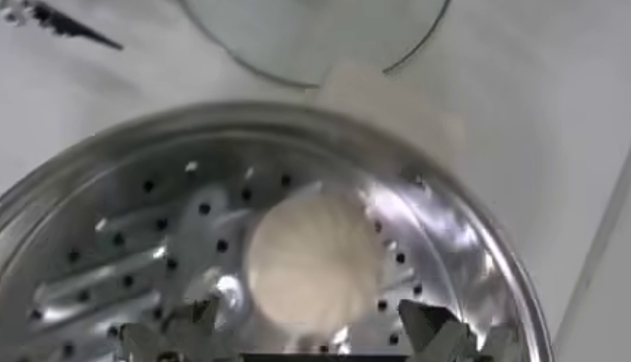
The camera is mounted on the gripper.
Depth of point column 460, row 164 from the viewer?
Approximately 47.7 centimetres

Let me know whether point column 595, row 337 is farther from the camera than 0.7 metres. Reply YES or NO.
NO

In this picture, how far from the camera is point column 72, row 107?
Approximately 38.3 centimetres

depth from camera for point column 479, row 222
Approximately 23.4 centimetres

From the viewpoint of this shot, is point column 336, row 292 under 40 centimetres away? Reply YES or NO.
YES

